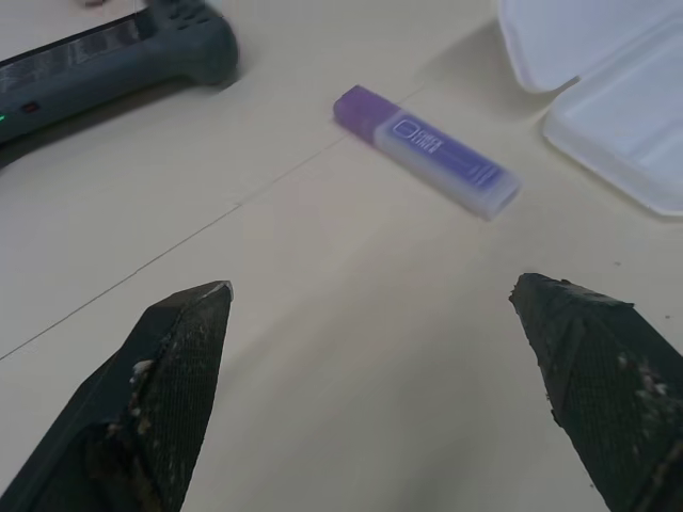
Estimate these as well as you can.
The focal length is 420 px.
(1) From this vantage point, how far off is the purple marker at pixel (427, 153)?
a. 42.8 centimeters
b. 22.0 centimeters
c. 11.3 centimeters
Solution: b
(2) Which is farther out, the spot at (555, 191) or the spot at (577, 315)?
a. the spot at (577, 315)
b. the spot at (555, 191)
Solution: b
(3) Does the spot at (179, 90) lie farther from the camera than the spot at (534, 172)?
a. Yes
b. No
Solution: a
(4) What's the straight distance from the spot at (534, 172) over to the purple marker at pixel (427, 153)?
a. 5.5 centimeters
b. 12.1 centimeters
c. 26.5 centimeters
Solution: a
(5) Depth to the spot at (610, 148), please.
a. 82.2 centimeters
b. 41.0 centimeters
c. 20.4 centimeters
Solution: c
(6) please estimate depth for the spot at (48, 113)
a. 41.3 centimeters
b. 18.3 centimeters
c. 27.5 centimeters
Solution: c
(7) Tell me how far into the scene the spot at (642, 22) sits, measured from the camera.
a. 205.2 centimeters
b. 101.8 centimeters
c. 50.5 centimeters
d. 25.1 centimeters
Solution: d
